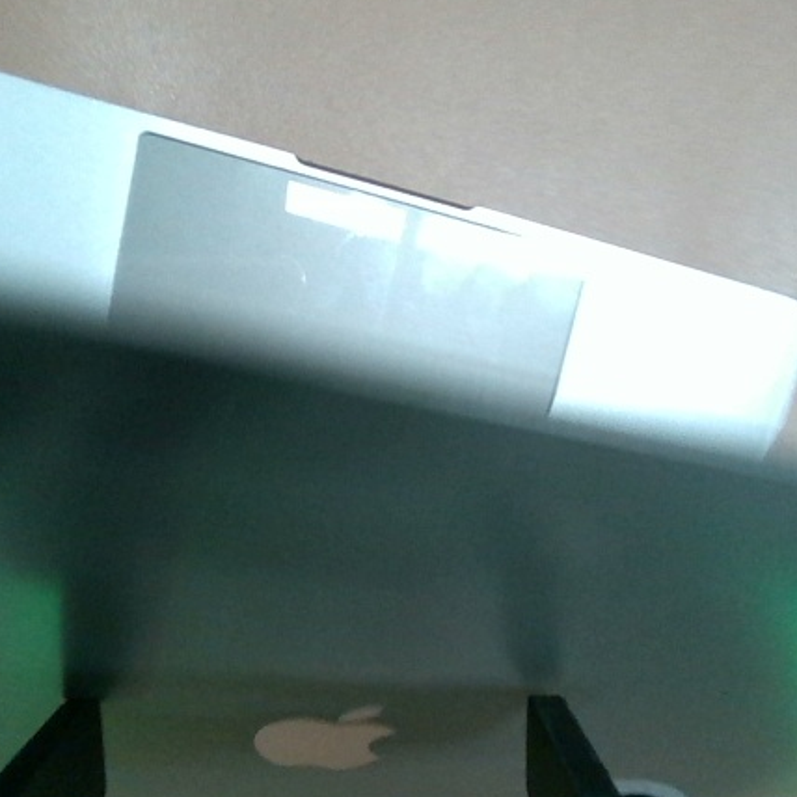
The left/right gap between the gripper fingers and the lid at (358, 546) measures 0.4 inches to the right.
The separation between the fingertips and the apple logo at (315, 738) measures 0.2 inches.
